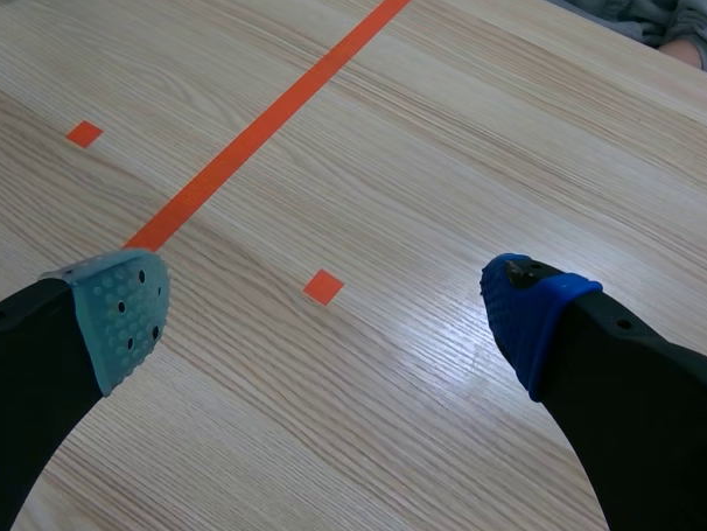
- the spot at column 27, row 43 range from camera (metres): 0.379
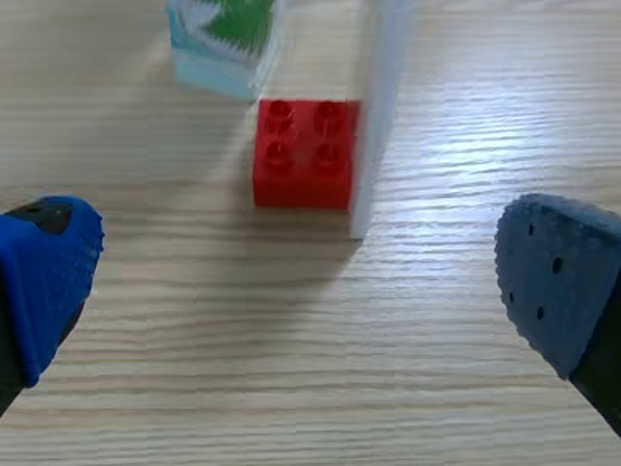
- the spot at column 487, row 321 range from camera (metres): 0.200
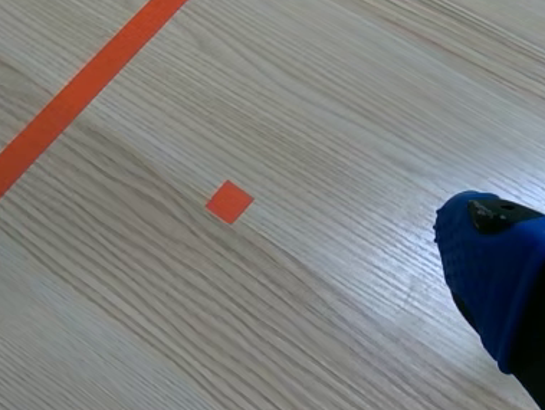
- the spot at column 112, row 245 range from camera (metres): 0.306
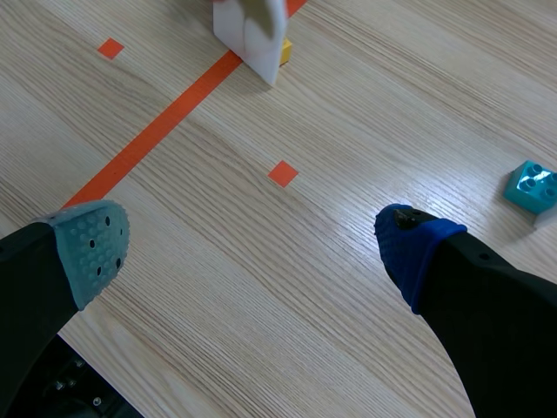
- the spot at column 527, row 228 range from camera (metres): 0.301
